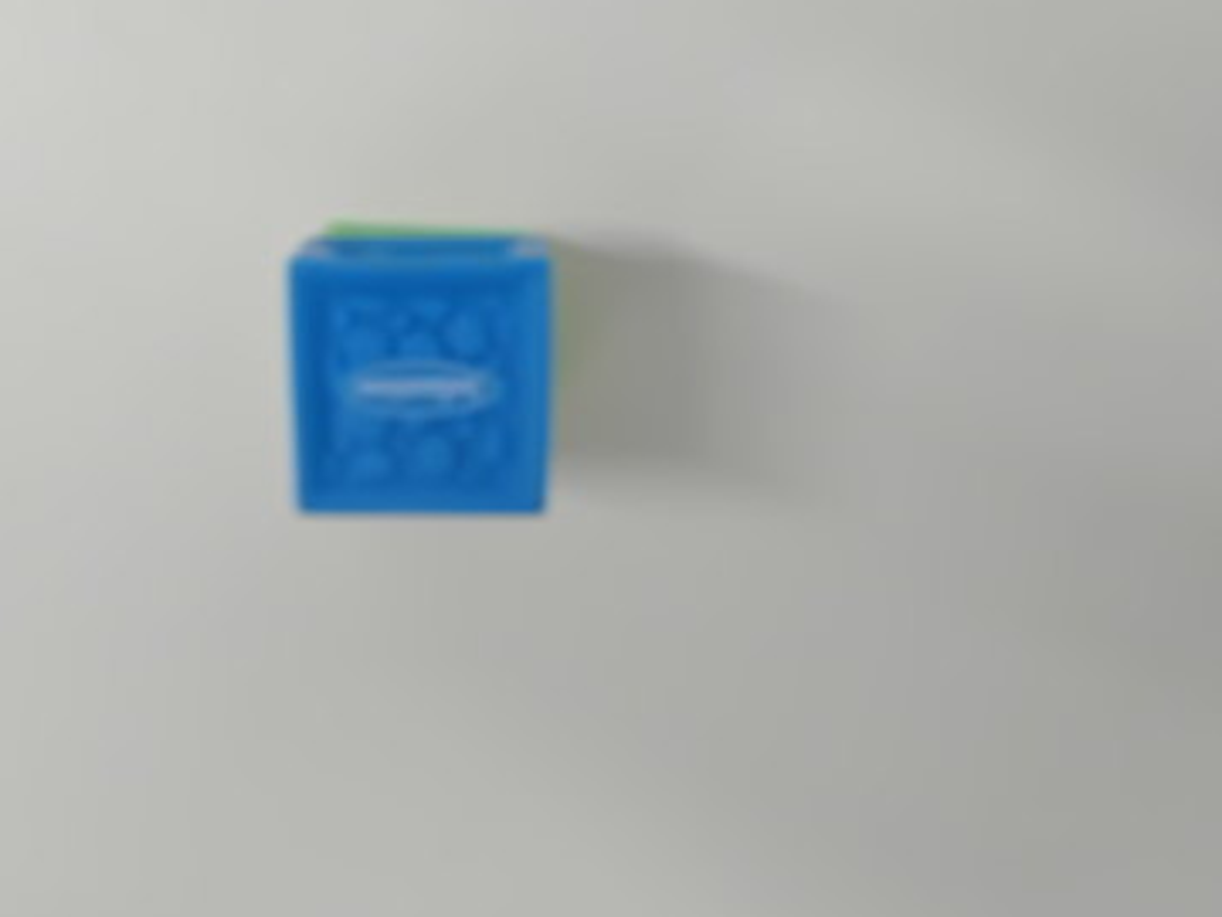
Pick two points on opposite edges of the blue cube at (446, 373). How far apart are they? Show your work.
Real size ≈ 5.2 cm
Edges: (297, 373), (548, 373)
Apparent size = 548 - 297 = 251 px
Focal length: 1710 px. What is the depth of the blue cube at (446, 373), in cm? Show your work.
Depth = focal length · real size / apparent size = 1710 · 5.2 / 251 = 35.4 cm
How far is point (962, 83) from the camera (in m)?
0.435
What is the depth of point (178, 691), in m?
0.480
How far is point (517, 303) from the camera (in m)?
0.351
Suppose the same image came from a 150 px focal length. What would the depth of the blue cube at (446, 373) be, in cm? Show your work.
Depth = focal length · real size / apparent size = 150 · 5.2 / 251 = 3.1 cm
